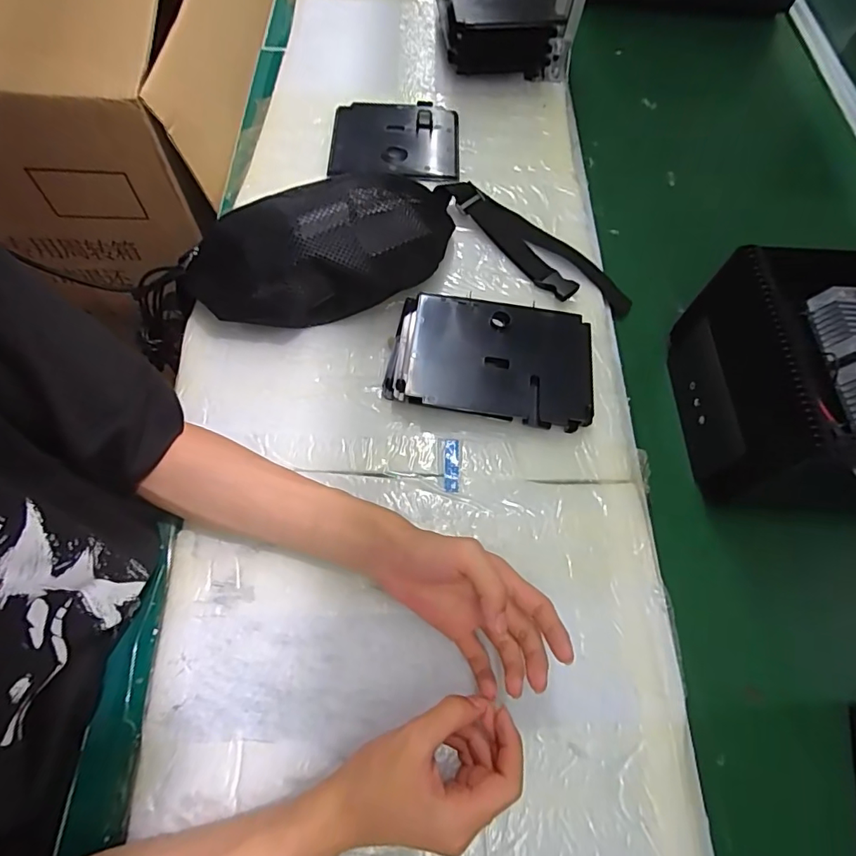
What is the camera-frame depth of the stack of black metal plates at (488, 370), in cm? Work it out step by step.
Edge pixels: (392, 350), (593, 381)
Real size across the view: about 19.5 cm
Apparent size = sqrt((593 - 392)^2 + (381 - 350)^2) = 203 px
Focal length: about 500 px
Depth = focal length * real size / apparent size = 500 * 19.5 / 203 = 48.0 cm
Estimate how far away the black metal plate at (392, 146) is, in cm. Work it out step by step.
Edge pixels: (331, 136), (459, 143)
Real size across the view: about 15.8 cm
Apparent size = sqrt((459 - 331)^2 + (143 - 136)^2) = 128 px
Depth = focal length * real size / apparent size = 500 * 15.8 / 128 = 61.7 cm
